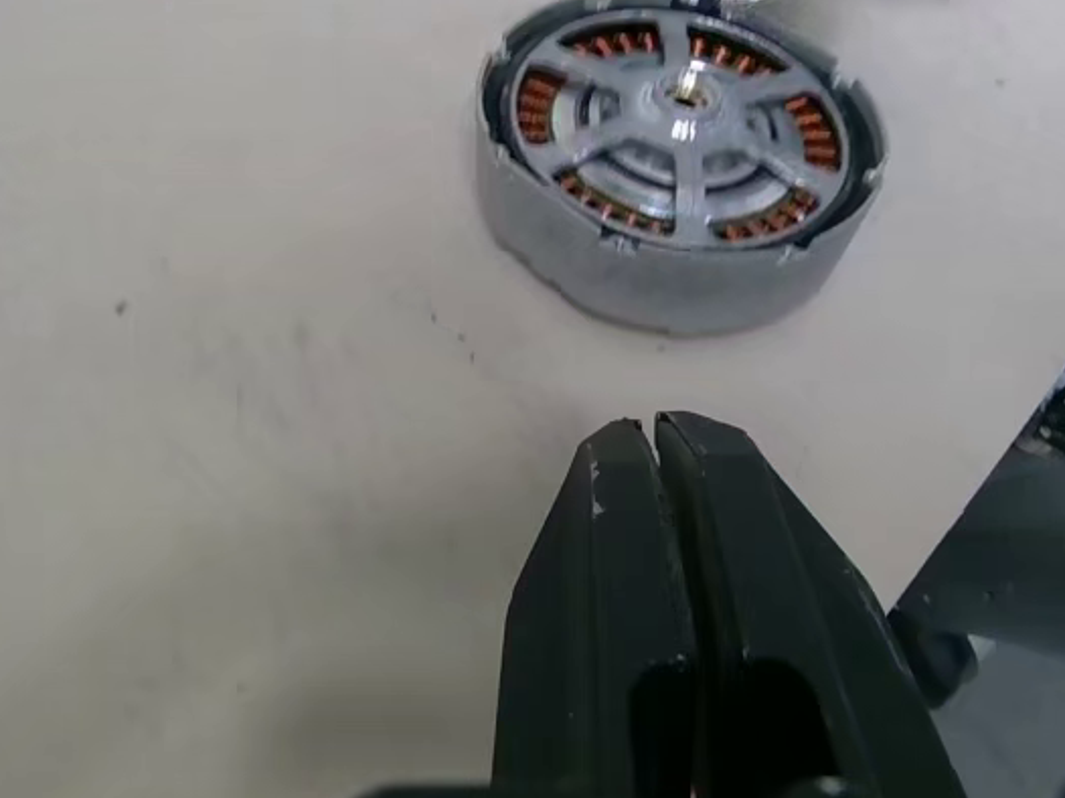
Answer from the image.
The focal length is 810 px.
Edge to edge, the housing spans 8cm.
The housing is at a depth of 15cm.
